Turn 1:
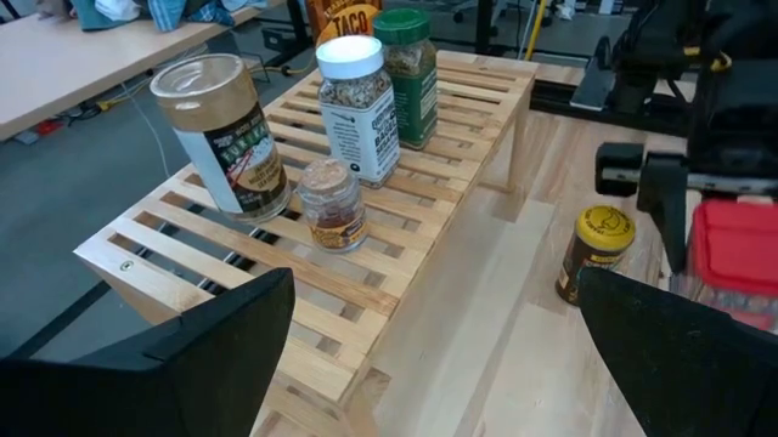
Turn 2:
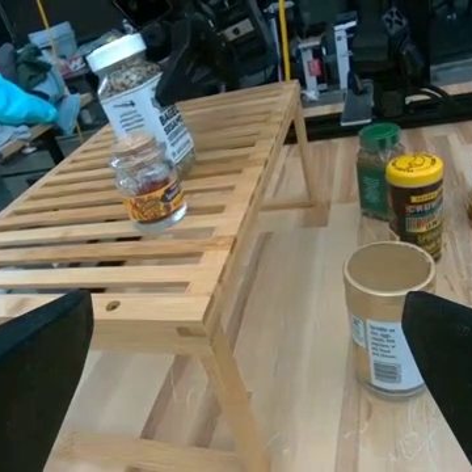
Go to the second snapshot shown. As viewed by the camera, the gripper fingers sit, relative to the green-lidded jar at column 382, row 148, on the left.
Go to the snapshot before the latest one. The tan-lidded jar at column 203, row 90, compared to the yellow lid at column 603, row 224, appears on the left side in the image.
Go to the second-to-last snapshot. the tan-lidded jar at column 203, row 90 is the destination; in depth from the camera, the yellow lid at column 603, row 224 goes closer
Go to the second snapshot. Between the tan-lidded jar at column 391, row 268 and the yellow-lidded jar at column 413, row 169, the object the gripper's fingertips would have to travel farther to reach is the yellow-lidded jar.
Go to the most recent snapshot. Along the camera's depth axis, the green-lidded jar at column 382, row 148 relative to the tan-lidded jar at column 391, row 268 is farther.
